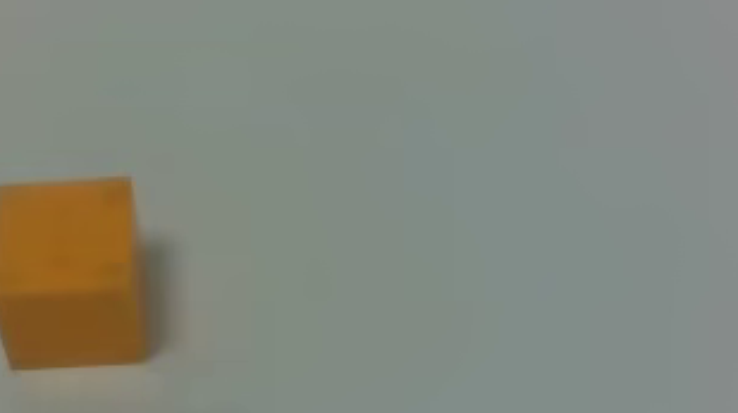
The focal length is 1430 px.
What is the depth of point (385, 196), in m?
0.44
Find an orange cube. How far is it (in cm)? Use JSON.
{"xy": [65, 270], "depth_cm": 37.8}
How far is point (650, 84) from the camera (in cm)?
46.9
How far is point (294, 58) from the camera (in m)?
0.48
